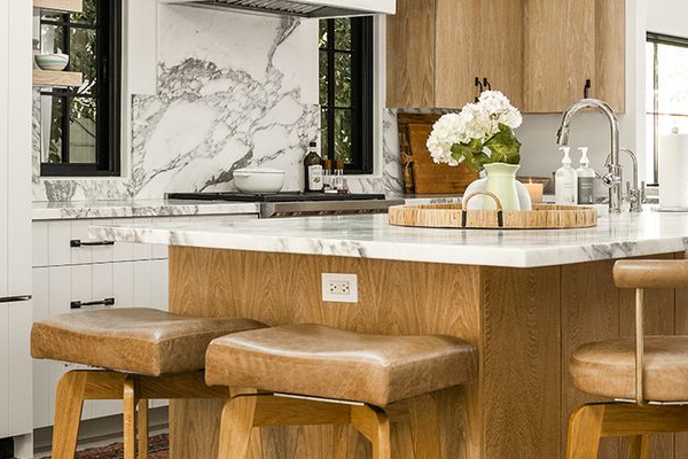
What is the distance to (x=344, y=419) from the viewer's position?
2.85 m

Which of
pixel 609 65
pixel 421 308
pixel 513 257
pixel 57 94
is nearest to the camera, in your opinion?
pixel 513 257

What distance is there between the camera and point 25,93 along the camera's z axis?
4580 mm

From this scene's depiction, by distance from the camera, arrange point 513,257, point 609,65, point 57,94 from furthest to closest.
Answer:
1. point 609,65
2. point 57,94
3. point 513,257

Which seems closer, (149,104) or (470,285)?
(470,285)

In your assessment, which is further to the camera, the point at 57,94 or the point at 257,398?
the point at 57,94

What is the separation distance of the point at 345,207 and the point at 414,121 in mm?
1352

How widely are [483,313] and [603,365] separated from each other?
35 cm

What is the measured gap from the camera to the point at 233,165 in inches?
244

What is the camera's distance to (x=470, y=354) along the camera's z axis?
2.90m

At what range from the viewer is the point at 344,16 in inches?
256

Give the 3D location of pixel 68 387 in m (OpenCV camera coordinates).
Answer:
(-0.67, 0.38, 3.21)

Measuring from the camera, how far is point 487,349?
9.77ft

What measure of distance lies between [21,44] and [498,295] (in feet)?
7.55

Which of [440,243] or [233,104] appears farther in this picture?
[233,104]

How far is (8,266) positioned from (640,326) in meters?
2.62

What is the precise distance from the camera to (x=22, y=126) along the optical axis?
4.57 metres

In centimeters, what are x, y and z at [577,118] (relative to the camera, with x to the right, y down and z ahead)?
(137, -65, 761)

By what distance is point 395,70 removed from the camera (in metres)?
6.96

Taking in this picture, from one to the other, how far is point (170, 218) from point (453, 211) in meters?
2.05

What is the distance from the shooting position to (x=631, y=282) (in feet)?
8.60

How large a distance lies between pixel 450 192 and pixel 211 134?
1.67 metres

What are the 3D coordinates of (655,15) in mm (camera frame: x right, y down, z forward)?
(2146, -1474, 8887)
